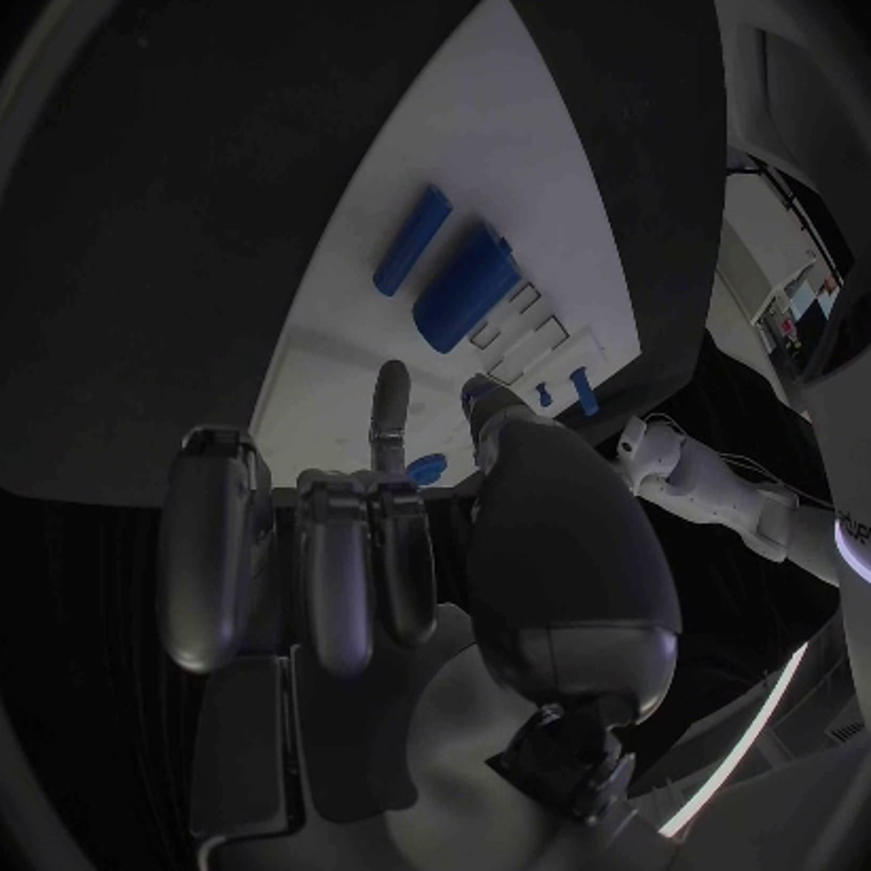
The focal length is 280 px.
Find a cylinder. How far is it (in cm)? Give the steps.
Location: (484, 272)
Endpoints: (423, 338), (506, 244)
Apparent span = √((506 − 423)² + (338 − 244)²) = 125 px
Physical span ≈ 6.1 cm
Depth = focal length × physical span / apparent span = 280 × 6.1 / 125 = 13.7 cm
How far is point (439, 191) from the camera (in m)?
0.12
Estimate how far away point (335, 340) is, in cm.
17.5
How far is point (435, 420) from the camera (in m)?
0.31
